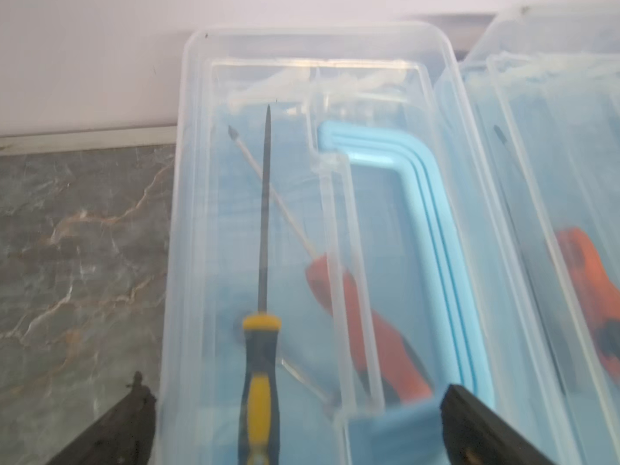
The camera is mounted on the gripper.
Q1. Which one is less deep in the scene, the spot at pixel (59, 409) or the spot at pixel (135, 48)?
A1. spot at pixel (59, 409)

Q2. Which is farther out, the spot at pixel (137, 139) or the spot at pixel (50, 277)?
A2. spot at pixel (137, 139)

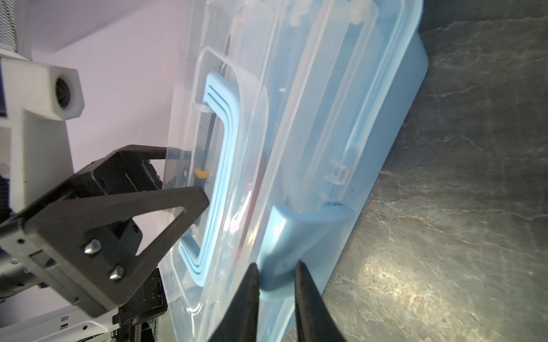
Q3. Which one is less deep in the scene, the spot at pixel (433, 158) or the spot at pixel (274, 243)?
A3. spot at pixel (274, 243)

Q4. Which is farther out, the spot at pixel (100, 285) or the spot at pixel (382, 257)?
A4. spot at pixel (382, 257)

